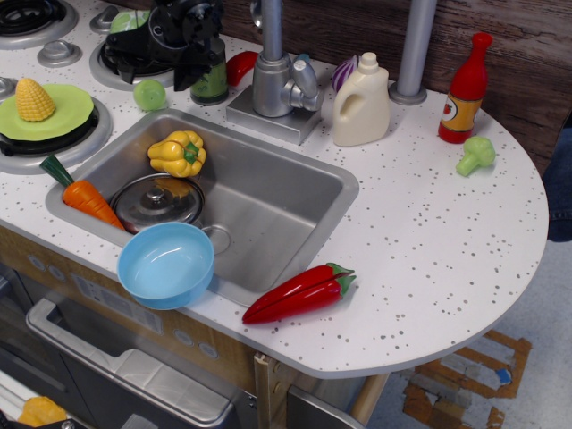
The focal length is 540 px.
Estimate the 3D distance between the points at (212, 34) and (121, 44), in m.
0.093
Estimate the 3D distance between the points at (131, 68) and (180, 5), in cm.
15.1
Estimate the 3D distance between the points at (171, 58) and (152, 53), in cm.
1.8
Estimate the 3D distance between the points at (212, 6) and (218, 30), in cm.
5.3
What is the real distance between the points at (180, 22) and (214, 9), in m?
0.036
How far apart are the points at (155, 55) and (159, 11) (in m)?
0.056
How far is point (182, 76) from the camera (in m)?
0.560
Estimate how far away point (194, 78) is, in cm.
54.0
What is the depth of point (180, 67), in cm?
53.8
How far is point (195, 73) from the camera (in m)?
0.533
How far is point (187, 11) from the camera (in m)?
0.397
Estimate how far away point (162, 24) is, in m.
0.457
